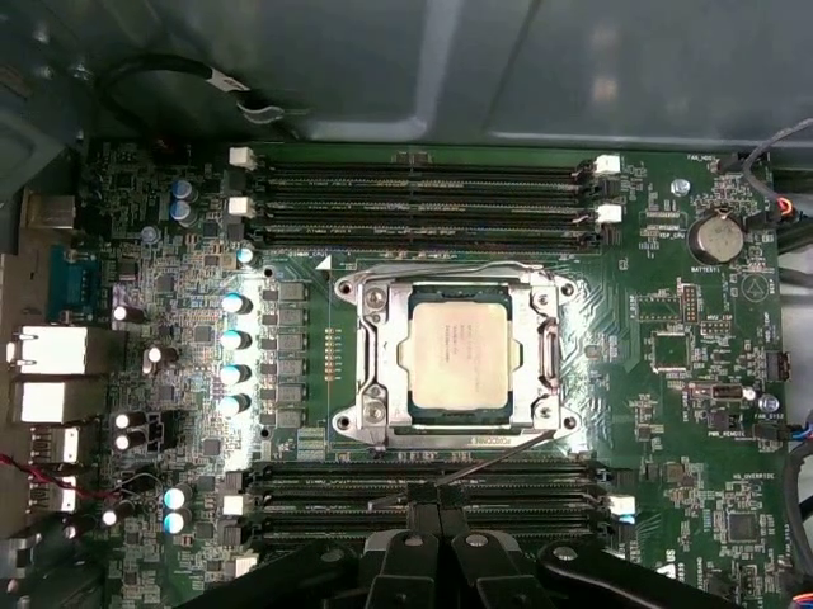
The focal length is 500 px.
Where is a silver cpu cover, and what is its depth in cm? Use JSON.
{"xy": [455, 355], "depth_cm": 20.2}
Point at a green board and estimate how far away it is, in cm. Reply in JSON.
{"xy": [662, 324], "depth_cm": 21.6}
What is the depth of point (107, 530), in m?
0.199
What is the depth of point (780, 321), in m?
0.218
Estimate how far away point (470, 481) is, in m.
0.203
